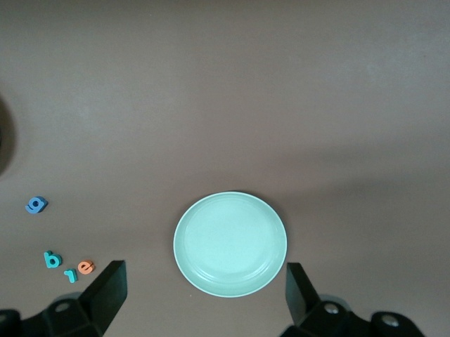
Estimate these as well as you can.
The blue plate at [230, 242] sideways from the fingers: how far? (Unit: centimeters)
right 2.0

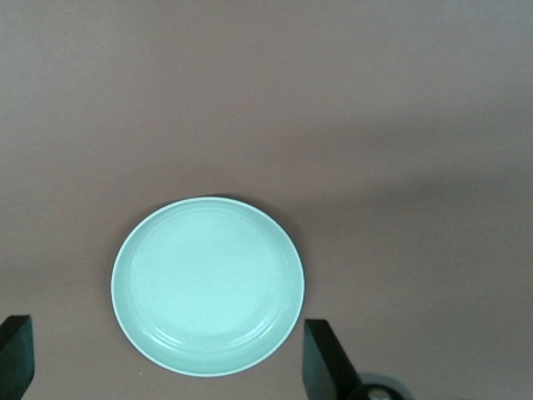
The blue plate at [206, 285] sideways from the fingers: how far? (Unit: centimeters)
right 1.8

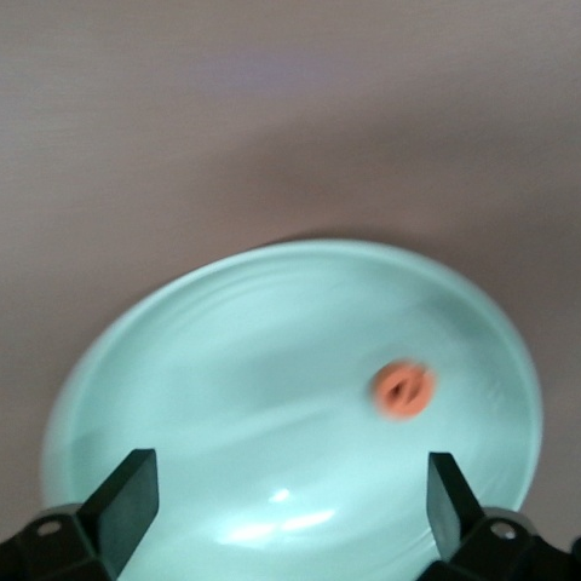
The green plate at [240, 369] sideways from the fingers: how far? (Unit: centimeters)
left 2.5

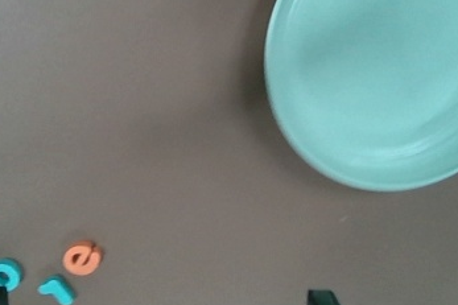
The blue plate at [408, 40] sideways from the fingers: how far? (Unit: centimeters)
right 16.2

